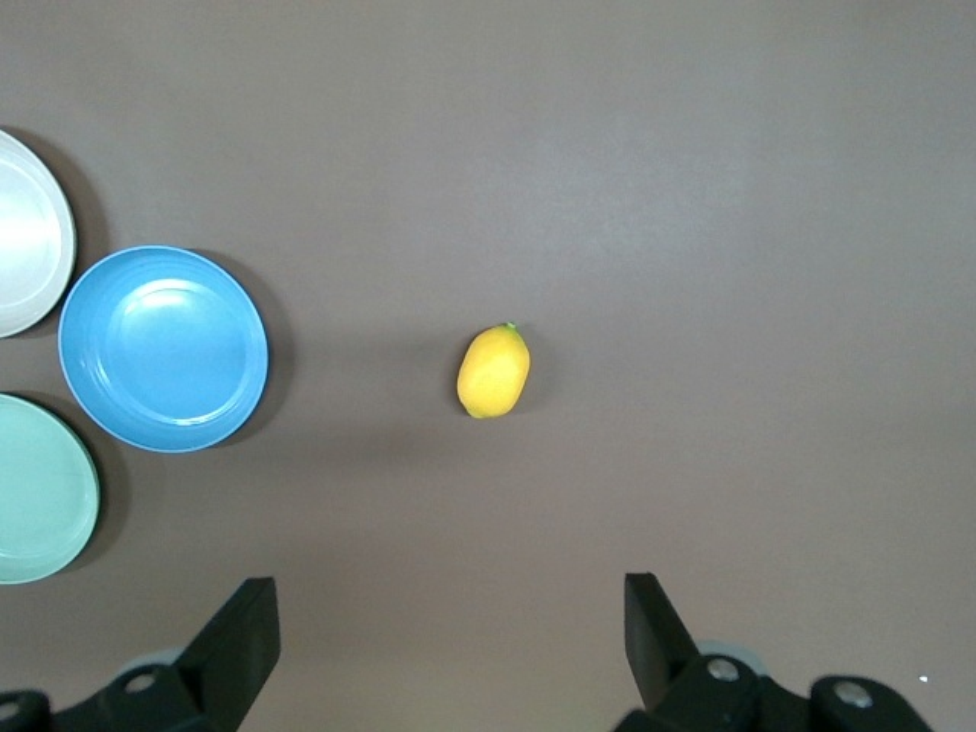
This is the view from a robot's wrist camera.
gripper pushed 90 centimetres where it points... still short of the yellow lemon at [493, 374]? Nope
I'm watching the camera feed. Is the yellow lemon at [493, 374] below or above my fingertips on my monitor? In the picture, the yellow lemon at [493, 374] is above the fingertips.
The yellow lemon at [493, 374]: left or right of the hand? Right, that's it.
